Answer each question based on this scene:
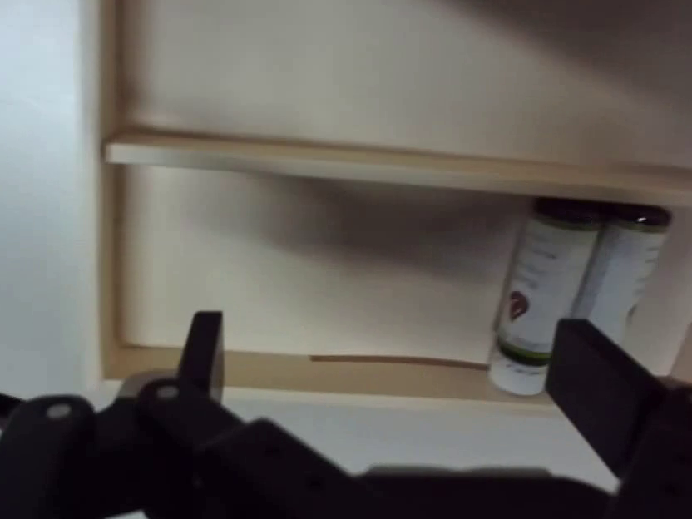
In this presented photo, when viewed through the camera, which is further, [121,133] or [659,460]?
[121,133]

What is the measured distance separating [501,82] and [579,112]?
32 millimetres

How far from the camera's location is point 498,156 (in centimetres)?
23.8

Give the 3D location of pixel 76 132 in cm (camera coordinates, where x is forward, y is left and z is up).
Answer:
(20.9, 9.6, 4.5)

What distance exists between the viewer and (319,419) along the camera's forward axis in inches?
10.93

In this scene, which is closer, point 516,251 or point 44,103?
point 44,103

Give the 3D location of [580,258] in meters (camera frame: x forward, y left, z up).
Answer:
(0.241, -0.087, 0.000)

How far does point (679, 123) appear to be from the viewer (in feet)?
0.800

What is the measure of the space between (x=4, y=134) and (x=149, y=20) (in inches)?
2.61

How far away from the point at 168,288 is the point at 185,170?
4.9 centimetres

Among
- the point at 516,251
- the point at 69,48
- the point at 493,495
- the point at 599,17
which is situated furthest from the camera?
the point at 516,251

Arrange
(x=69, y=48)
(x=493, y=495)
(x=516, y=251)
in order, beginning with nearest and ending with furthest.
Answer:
(x=493, y=495), (x=69, y=48), (x=516, y=251)

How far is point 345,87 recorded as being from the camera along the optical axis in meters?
0.218

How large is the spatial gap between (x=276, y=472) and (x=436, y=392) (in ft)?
0.615

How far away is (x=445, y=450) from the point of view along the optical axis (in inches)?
11.70

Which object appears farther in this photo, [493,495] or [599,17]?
[599,17]

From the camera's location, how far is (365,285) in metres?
0.251

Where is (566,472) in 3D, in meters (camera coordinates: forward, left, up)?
(0.314, -0.108, -0.105)

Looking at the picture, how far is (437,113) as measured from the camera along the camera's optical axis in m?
0.228

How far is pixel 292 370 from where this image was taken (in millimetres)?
253

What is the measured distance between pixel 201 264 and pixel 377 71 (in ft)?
0.319

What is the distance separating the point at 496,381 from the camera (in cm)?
27.3

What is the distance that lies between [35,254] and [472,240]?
0.563 ft
